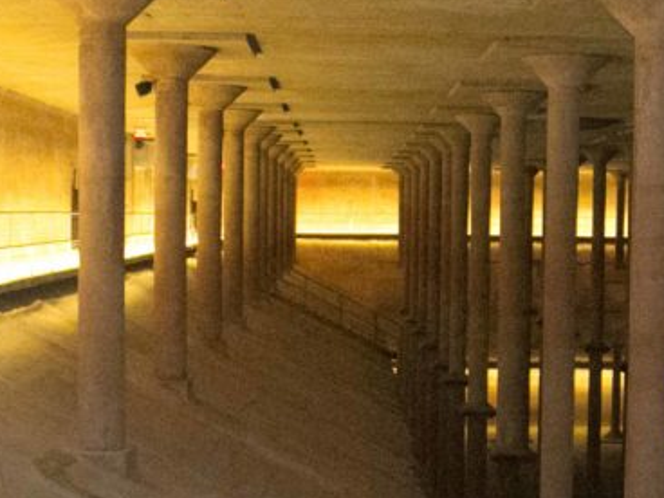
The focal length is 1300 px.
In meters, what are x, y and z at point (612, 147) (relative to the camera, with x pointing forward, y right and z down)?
(36.17, 7.91, -2.87)

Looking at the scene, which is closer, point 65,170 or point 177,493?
point 177,493

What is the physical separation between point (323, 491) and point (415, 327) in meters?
26.7

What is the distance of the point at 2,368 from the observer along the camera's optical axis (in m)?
15.7

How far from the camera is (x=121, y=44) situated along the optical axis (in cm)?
1350

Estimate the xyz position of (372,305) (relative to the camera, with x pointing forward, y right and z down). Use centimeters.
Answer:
(5281, 168, 233)

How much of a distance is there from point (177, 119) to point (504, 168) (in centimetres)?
579

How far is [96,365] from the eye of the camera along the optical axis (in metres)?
13.4

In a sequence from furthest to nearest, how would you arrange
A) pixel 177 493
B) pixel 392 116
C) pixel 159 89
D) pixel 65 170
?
1. pixel 65 170
2. pixel 392 116
3. pixel 159 89
4. pixel 177 493

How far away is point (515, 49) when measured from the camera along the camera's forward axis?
16.8 meters

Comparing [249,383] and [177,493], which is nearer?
[177,493]

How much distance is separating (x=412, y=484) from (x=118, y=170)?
8029mm

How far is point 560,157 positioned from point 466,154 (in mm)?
14360

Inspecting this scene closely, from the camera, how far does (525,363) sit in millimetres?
21779

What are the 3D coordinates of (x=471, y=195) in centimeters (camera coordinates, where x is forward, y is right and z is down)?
(2715, 295, -111)

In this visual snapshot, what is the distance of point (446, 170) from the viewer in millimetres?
33852

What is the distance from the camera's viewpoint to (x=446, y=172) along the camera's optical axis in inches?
1330

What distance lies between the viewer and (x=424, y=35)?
16307 mm

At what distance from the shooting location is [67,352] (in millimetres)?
18275

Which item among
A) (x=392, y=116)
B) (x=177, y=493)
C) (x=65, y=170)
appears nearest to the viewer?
(x=177, y=493)

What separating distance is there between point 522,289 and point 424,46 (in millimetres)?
5423

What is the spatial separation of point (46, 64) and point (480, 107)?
26.2ft

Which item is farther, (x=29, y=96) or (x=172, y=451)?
(x=29, y=96)
